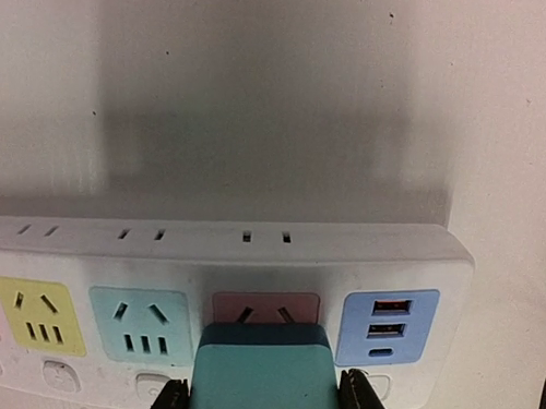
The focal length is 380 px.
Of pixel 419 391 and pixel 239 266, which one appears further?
pixel 419 391

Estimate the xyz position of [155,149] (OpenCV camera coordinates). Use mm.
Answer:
(-36, -17, 112)

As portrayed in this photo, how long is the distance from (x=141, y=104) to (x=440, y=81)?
9.5 centimetres

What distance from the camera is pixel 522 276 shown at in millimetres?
143

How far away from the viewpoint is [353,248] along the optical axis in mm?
106

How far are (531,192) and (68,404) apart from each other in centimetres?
23.9

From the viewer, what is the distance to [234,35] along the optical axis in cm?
10.1

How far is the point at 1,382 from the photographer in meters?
0.115

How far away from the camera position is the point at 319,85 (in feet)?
0.355

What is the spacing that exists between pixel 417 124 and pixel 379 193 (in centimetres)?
2.6

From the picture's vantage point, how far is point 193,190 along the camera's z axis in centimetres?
11.8

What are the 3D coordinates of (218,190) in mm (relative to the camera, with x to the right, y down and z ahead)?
(-17, -5, 119)

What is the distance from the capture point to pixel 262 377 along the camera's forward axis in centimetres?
8.8

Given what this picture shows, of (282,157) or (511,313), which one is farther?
(511,313)

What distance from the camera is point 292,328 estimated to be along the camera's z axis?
103 millimetres

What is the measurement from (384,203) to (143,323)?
0.087 metres

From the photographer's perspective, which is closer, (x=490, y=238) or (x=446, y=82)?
(x=446, y=82)
